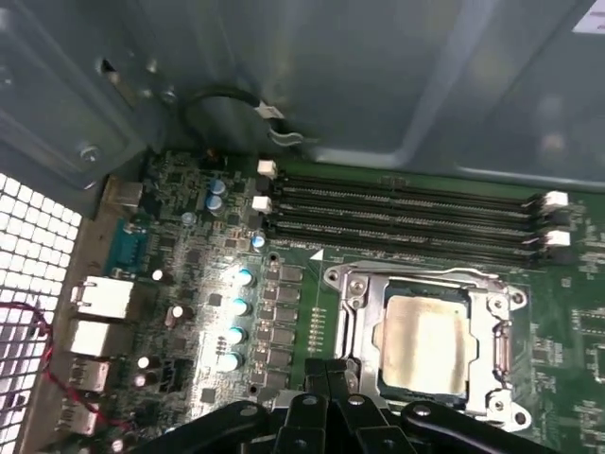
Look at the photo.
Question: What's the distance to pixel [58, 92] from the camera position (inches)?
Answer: I'd estimate 4.7 inches.

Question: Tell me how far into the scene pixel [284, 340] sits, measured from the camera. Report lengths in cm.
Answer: Looks like 18.1 centimetres.

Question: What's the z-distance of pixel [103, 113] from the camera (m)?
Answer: 0.137 metres, roughly.

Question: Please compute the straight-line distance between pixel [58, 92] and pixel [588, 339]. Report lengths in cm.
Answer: Roughly 24.9 centimetres in a straight line.

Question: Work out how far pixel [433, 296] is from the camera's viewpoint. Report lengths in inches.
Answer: The depth is 7.3 inches.

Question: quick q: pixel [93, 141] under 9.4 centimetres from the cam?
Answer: No.

